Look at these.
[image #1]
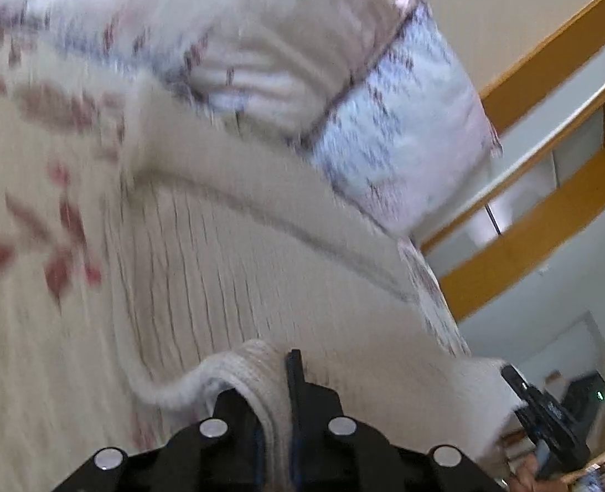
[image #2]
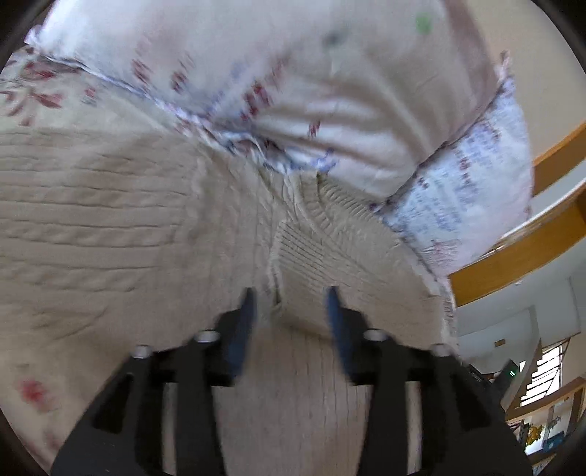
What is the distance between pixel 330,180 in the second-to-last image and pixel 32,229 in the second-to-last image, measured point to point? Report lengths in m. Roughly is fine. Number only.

0.52

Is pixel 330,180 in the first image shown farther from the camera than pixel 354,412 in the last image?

yep

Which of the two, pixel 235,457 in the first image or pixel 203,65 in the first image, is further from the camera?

pixel 203,65 in the first image

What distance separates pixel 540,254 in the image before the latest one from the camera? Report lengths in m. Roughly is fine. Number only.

1.53

